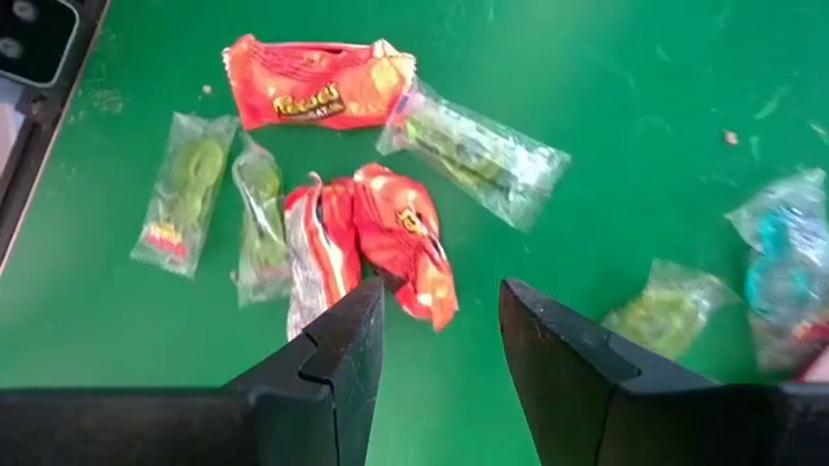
The real-world length of the red packet at (x=327, y=84) comes to approximately 7.8cm.
